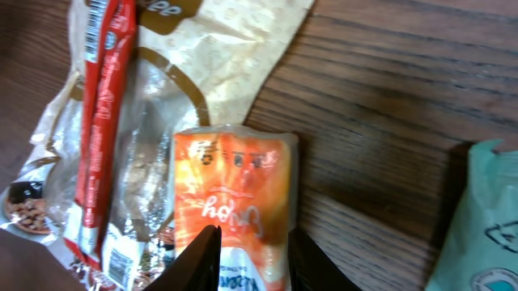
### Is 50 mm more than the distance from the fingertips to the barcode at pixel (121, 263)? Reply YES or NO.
NO

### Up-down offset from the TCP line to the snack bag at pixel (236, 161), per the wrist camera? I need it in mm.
Up 23 mm

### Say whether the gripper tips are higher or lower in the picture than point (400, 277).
Higher

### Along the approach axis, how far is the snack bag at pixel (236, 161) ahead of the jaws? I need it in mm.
18 mm

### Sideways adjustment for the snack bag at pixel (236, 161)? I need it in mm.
Left 8 mm

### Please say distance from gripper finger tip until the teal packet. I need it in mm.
68 mm

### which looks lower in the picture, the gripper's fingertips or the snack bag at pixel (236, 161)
The gripper's fingertips

